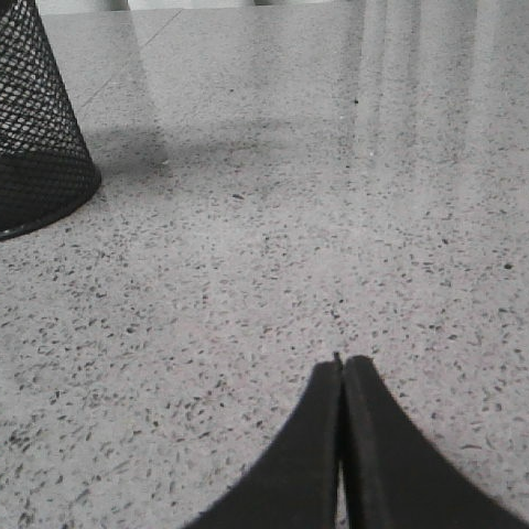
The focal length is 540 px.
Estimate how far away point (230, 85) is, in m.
0.378
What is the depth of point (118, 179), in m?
0.279
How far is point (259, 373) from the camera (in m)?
0.171
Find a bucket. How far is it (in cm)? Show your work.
Pixel: (30, 133)
Endpoints: (44, 29), (44, 226)
Span in pixels = 226 - 29 = 197 px
Real span ≈ 8.5 cm
Depth = focal length · real span / span in pixels = 540 · 8.5 / 197 = 23.3 cm
